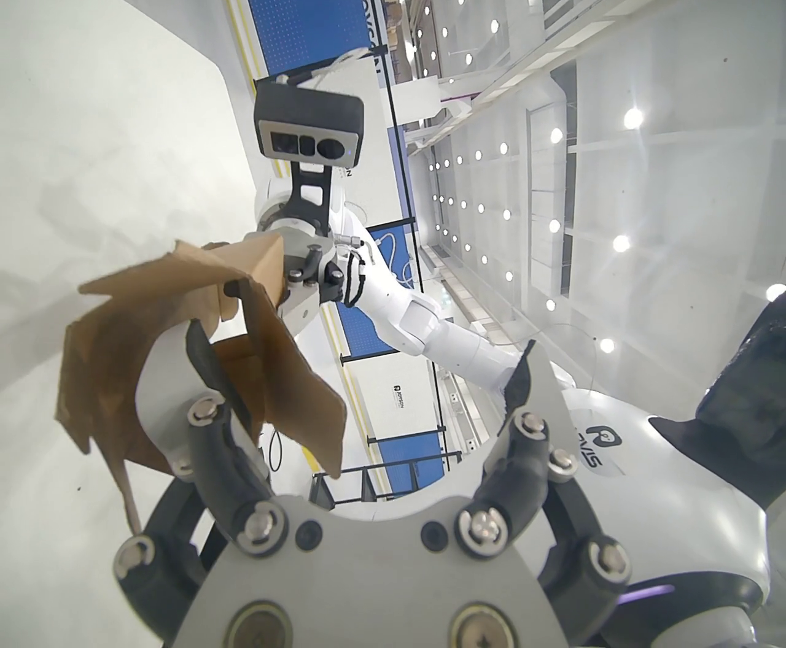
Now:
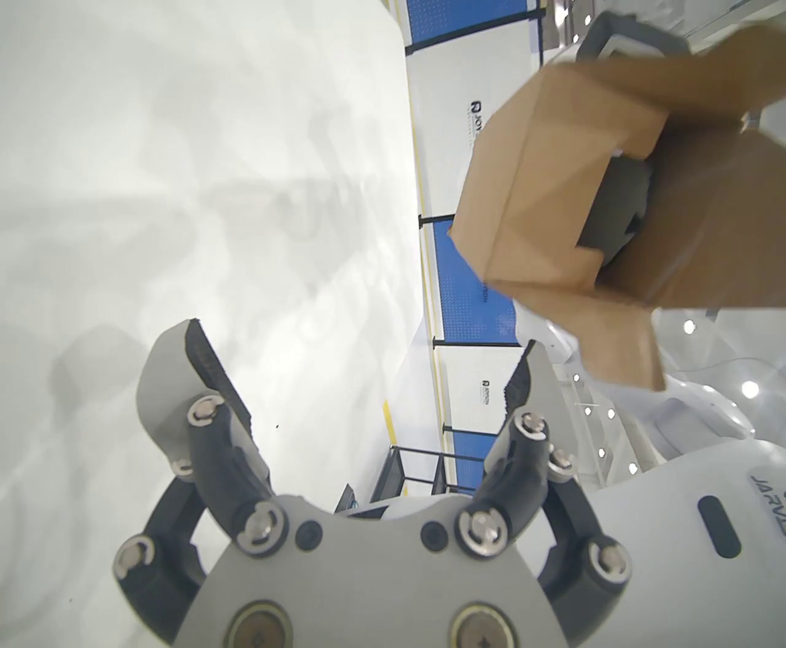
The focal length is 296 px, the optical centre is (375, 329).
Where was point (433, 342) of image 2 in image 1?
[341, 359]
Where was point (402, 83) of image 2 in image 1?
[227, 117]
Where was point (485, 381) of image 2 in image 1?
[396, 387]
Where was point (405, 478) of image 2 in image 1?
[335, 503]
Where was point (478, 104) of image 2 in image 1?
hidden
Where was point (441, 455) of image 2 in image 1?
[364, 469]
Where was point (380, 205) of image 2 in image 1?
[209, 236]
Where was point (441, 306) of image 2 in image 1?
[342, 323]
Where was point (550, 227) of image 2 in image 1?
[228, 252]
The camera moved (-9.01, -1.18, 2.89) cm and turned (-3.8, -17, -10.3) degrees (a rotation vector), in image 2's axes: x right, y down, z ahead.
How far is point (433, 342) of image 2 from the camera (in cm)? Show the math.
Match in image 1: (341, 359)
Lens distortion: small
Corrected for the turn = (341, 359) rotated by (3.8, 17, 10.3) degrees = (426, 341)
Parallax in x = 426 - 433 = -7 px, too small to triangulate
Depth by eye ≈ 352.5 cm
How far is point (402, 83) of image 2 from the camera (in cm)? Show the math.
Match in image 1: (227, 117)
Lens distortion: too large to triangulate
Depth by eye ≈ 53.2 cm
